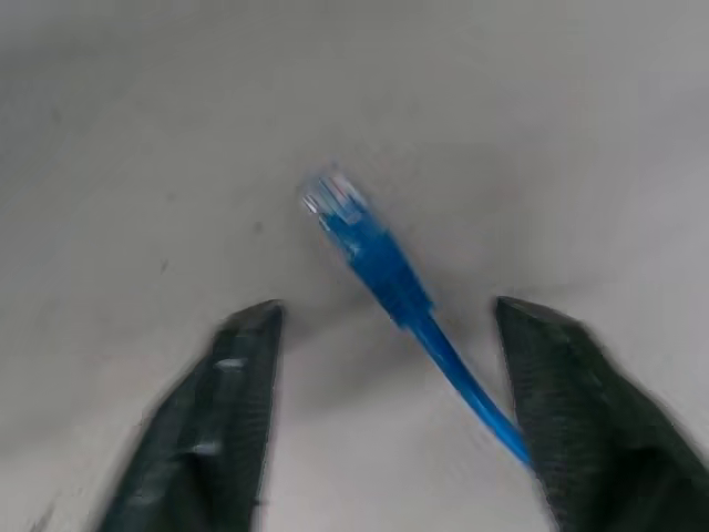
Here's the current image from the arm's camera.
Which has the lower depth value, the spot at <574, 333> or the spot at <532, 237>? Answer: the spot at <574, 333>
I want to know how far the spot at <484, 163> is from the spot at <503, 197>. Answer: 9 mm
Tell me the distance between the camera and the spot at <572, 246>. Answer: 106 mm
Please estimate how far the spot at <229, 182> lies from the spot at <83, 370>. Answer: 53 mm
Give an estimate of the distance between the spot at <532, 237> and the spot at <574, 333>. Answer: 33 mm
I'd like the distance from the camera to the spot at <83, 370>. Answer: 96 mm
